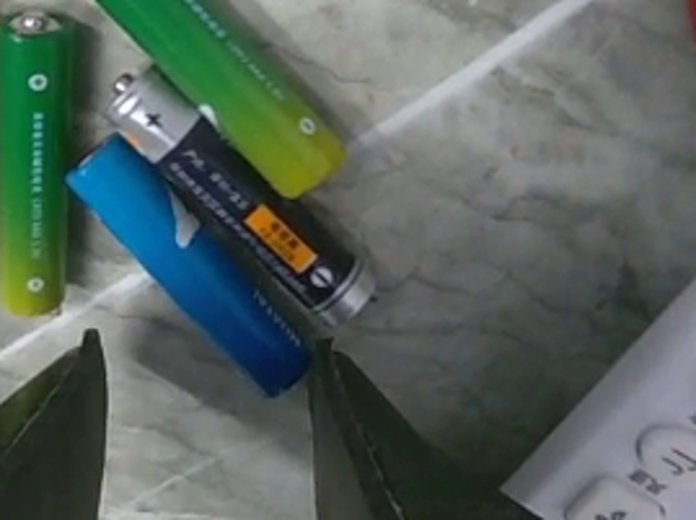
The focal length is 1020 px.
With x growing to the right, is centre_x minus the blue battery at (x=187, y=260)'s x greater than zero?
yes

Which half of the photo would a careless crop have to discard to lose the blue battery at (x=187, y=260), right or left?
left

